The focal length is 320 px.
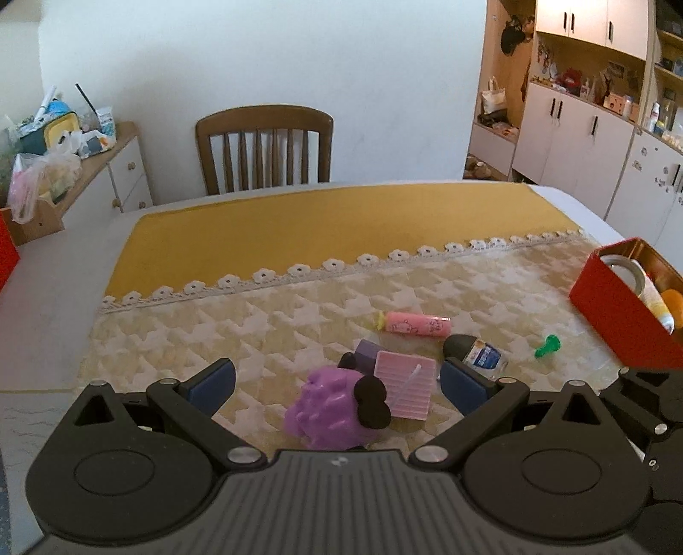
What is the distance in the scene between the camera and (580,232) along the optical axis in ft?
1.35

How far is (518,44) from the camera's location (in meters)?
1.93

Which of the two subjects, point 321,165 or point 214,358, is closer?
point 214,358

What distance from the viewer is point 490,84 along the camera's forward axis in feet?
7.56

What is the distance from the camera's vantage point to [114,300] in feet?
0.88

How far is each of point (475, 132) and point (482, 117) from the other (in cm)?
16.5

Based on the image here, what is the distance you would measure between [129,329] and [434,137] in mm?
1258

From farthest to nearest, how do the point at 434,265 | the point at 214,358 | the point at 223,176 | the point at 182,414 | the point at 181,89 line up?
the point at 223,176 > the point at 181,89 > the point at 434,265 > the point at 214,358 > the point at 182,414

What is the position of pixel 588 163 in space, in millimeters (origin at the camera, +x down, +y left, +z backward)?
(-828, -1686, -1546)

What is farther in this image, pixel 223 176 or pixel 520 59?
pixel 520 59

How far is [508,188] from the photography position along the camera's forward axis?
502 millimetres

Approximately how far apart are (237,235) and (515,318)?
0.31 metres

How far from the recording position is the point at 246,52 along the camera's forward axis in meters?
0.77

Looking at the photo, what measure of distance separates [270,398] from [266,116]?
0.91 meters

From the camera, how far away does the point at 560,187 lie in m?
1.86

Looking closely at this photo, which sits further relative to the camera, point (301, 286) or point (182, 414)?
point (301, 286)

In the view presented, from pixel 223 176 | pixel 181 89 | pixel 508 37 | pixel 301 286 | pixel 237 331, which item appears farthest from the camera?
pixel 508 37

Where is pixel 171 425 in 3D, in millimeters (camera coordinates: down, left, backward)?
(37, 45, -71)

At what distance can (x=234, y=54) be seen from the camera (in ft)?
2.50

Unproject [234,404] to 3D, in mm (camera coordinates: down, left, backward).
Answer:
(82, 72, -204)

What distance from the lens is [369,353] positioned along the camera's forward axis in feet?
0.73

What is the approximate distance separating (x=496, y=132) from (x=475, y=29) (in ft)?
5.78

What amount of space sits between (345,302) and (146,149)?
990 millimetres
